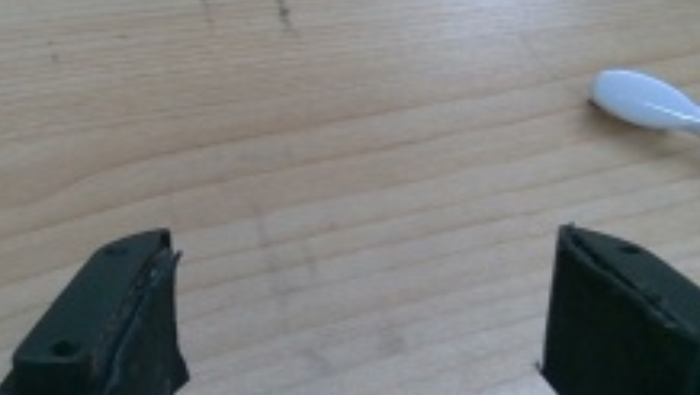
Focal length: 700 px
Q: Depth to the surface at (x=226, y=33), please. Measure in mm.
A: 192 mm
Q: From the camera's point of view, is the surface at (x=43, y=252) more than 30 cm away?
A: No
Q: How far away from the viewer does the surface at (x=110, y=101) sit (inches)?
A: 6.9 in
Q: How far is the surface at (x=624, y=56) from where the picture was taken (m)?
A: 0.205 m
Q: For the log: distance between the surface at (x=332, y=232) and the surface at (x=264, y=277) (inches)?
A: 0.8 in
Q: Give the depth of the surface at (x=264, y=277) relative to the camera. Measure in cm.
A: 15.2 cm
